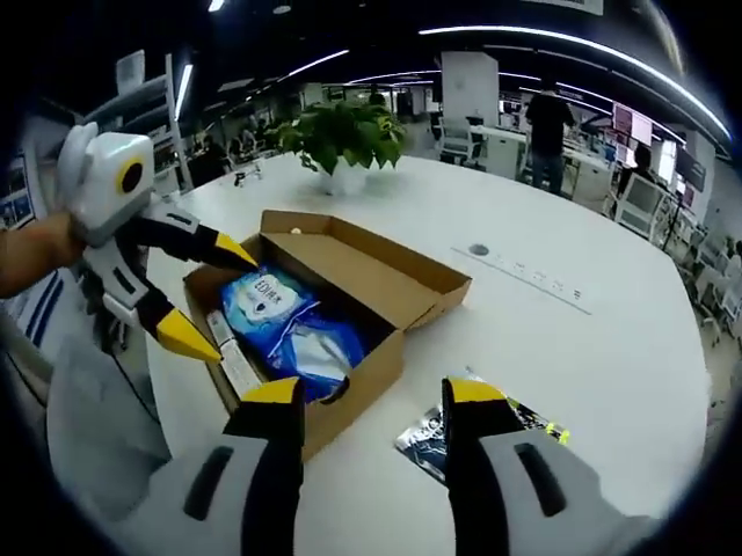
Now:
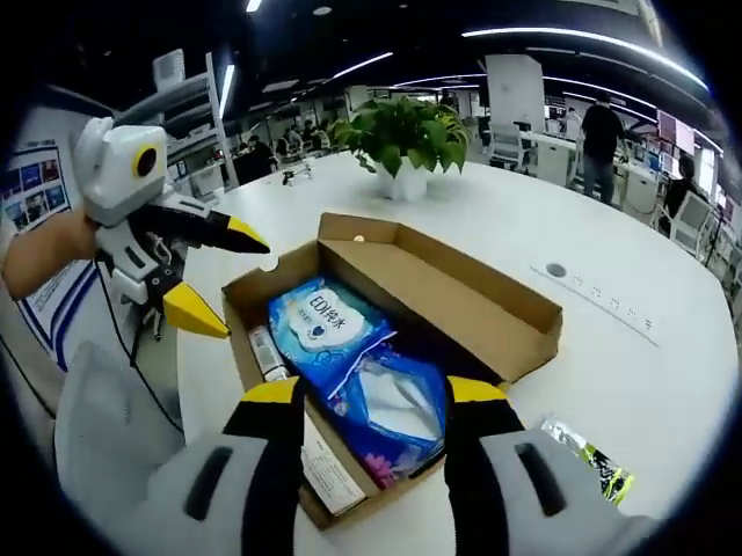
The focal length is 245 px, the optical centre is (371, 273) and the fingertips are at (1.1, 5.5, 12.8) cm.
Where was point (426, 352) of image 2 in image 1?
[342, 315]
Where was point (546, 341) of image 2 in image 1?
[444, 299]
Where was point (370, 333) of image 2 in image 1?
[300, 304]
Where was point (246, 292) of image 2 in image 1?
[204, 281]
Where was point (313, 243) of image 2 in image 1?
[256, 236]
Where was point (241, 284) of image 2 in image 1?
[199, 274]
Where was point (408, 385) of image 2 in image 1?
[327, 340]
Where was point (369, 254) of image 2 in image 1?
[303, 243]
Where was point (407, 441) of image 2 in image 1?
[326, 382]
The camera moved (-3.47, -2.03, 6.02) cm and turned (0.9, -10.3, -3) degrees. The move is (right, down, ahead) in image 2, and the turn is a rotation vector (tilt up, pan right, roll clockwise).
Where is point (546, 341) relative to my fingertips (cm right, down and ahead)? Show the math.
Same point in image 1: (444, 299)
Lens distortion: too large to triangulate
Depth ≈ 19.8 cm
Right of the camera ≈ 18.0 cm
Down from the camera ≈ 7.0 cm
From the fingertips = (right, down, depth) - fingertips = (18.0, 7.0, 19.8) - (1.1, 5.5, 12.8) = (16.9, 1.5, 7.0) cm
Would the fingertips close on that exact spot? no
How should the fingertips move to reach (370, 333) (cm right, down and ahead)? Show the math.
Same point in image 1: (300, 304)
Lens distortion: small
With the camera's turn undone = (300, 304) rotated by (-0.9, 10.3, 3) degrees = (344, 304)
Disparity in y = 304 - 333 = -29 px
Pixels from centre = 304 - 273 = 31 px
Depth = (focal length * move down - pixels from centre * move ahead) / disparity = (245 * (-2.03) - 31 * 6.02) / (-29) = (-497.35 - 186.62) / (-29) = -683.97 / (-29) = 23.6 cm
Right of the camera ≈ -0.2 cm
Down from the camera ≈ 5.9 cm
From the fingertips = (right, down, depth) - fingertips = (-0.2, 5.9, 23.6) - (1.1, 5.5, 12.8) = (-1.3, 0.4, 10.8) cm
Would the fingertips close on that exact spot? no
